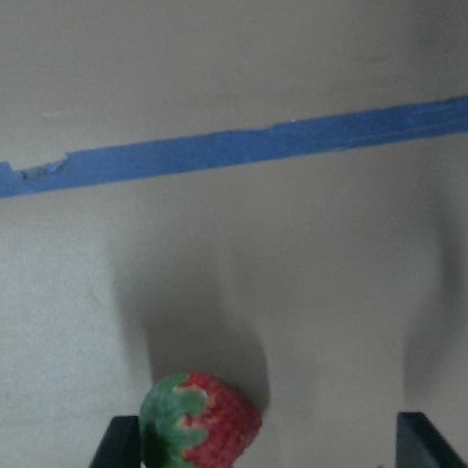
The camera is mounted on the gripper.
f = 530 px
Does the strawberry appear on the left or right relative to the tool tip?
Left.

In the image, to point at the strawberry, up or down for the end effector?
Up.

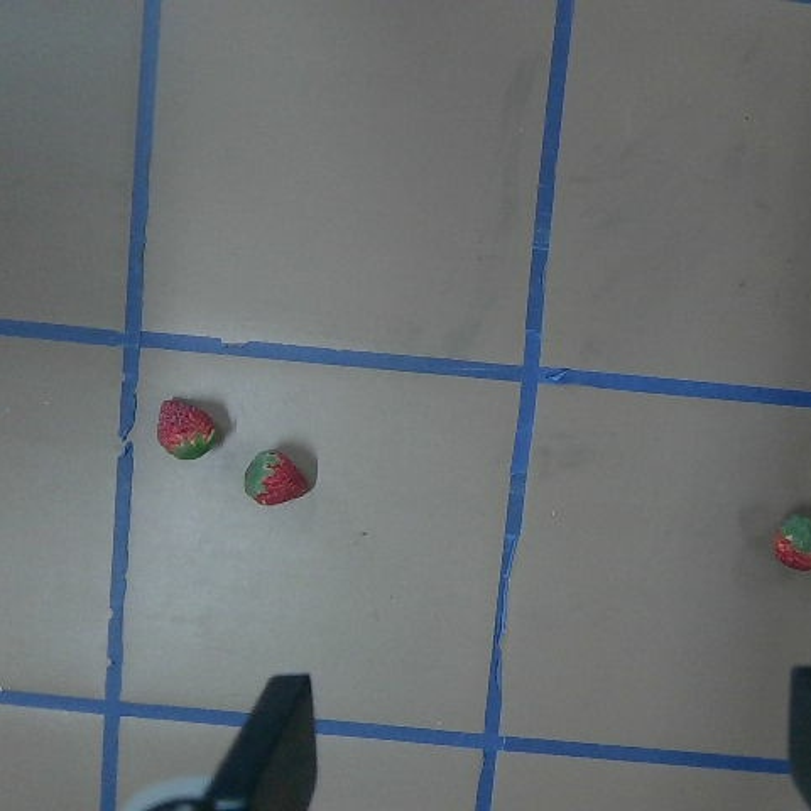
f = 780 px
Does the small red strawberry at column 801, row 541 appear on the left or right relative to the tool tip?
Right.

